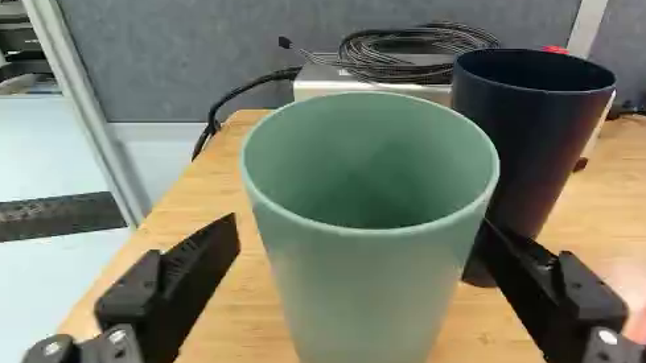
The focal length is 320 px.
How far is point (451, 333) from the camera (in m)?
0.219
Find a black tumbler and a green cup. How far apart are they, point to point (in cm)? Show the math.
Black tumbler: pixel (539, 102), depth ≈ 15.4 cm
Green cup: pixel (369, 185), depth ≈ 16.7 cm
Gap across the image ≈ 9.3 cm
Depth gap = 16.7 - 15.4 = 1.3 cm
Total distance = sqrt(gap across the image^2 + depth gap^2) = sqrt(9.3^2 + 1.3^2) = 9.4 cm
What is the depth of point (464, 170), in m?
0.128
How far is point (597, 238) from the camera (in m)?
0.291
